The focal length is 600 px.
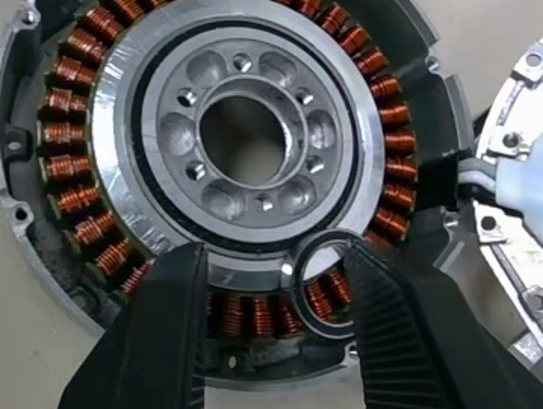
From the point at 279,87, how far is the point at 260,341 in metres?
0.050

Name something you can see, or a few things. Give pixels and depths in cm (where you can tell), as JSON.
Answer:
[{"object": "motor housing", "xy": [232, 137], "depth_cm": 12.6}, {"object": "tiny black ring", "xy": [321, 282]}, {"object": "white connector", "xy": [534, 188], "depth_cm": 12.2}]

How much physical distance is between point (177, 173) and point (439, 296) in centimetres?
5.4

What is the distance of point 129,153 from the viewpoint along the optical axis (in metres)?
0.107

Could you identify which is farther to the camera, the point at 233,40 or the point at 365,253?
the point at 233,40

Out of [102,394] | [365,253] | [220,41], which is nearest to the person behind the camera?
[102,394]

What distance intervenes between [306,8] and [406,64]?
0.080 ft

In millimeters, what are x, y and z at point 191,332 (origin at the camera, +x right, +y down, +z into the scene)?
(-10, 16, 72)

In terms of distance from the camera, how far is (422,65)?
127mm

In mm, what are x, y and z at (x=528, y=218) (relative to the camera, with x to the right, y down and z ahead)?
(50, 3, 122)

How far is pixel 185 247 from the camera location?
109mm

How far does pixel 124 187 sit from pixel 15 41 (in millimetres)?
32

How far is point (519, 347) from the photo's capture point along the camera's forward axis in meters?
0.123

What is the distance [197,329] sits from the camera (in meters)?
0.074

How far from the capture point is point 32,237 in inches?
4.10

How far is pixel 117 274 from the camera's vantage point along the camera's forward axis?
0.105 m

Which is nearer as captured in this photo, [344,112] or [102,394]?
[102,394]

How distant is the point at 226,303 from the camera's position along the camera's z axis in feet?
0.366
